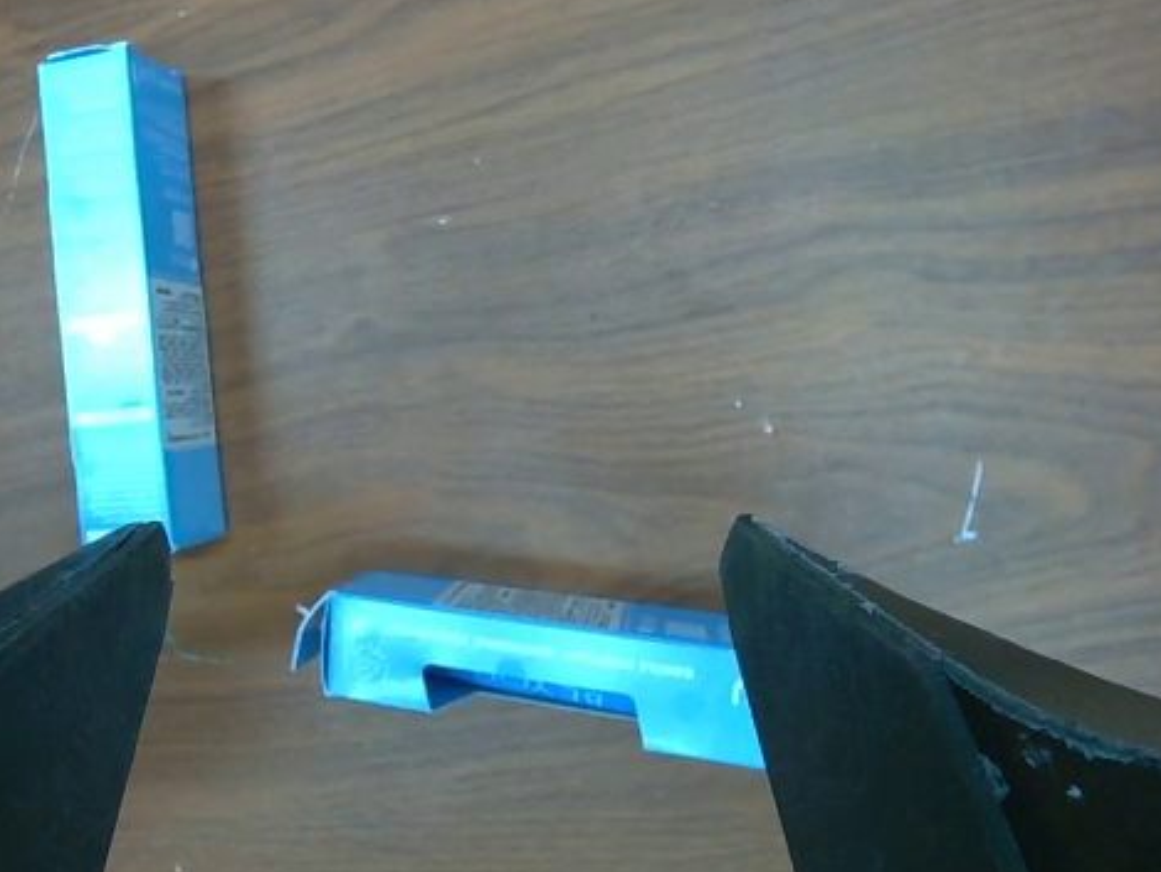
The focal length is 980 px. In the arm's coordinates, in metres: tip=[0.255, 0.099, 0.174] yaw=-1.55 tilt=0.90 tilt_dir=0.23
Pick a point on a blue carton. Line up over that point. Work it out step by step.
Blue carton: at (117, 134)
Where the gripper would land: (584, 481)
Gap right in the picture: about -0.138 m
Gap up in the picture: about 0.109 m
Picture right, in the arm's axes = (cos(yaw), sin(yaw)) = (cos(-1.55), sin(-1.55)) = (0.021, -1.000)
Picture up, in the arm's axes = (-sin(yaw), cos(yaw)) = (1.000, 0.021)
Move = gap right * picture right + gap up * picture up = -0.138 * (0.021, -1.000) + 0.109 * (1.000, 0.021) = (0.106, 0.140) m
Goal = tip + move = (0.255, 0.099) + (0.106, 0.140) = (0.361, 0.239) m
Length of the move = sqrt(0.106^2 + 0.140^2) = 0.176 m
Already lined up (within 0.02 m)? 0.176 >= 0.02, so no
